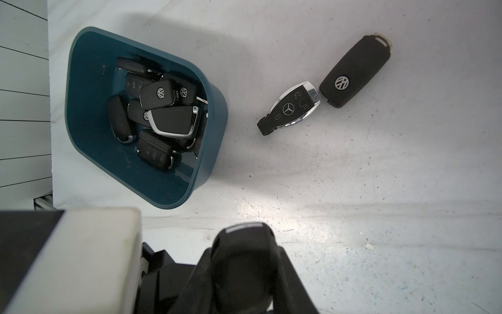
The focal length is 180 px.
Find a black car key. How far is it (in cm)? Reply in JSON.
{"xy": [365, 59], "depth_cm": 16.9}
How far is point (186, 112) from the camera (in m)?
0.233
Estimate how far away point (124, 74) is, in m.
0.297
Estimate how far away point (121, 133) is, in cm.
29.7
